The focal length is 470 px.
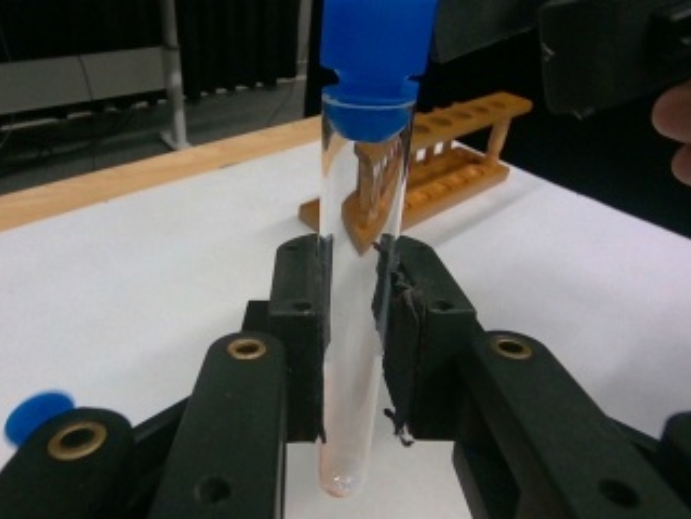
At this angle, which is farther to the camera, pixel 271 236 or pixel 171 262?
pixel 271 236

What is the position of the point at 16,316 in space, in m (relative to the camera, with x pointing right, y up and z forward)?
(-0.212, -0.037, 0.283)

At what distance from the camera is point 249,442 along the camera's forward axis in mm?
52

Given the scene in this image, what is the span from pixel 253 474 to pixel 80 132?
2.245 metres

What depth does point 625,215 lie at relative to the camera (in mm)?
491

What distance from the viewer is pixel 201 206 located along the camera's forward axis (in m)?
0.412

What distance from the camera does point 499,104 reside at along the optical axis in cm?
47.4

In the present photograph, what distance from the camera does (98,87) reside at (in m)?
1.598

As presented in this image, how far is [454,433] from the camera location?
8.2 centimetres

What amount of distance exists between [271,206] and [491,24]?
0.276 metres

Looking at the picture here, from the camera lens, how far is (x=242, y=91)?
8.319 ft

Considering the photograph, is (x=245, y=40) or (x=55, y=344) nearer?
(x=55, y=344)

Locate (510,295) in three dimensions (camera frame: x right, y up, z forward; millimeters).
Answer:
(125, -27, 368)

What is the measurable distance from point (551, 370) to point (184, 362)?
0.808 feet

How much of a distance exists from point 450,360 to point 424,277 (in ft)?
0.047

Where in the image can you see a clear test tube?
(357, 195)

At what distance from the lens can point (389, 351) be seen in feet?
0.281

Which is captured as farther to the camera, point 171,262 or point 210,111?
point 210,111
